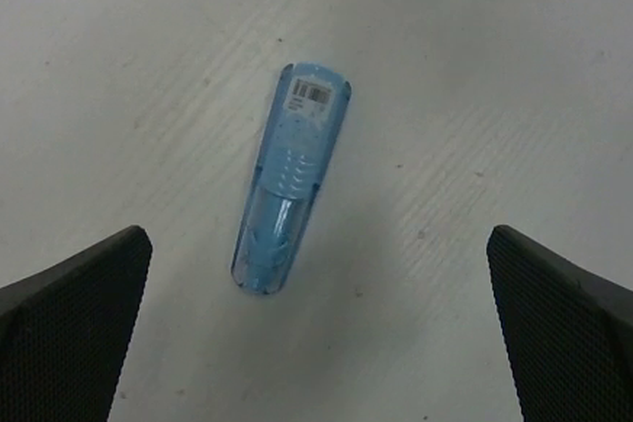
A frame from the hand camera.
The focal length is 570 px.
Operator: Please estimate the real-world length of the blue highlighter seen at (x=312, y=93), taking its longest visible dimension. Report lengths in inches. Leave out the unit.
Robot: 3
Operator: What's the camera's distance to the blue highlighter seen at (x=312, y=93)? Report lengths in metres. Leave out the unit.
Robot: 0.20
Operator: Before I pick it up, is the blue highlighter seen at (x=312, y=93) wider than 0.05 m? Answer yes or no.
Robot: No.
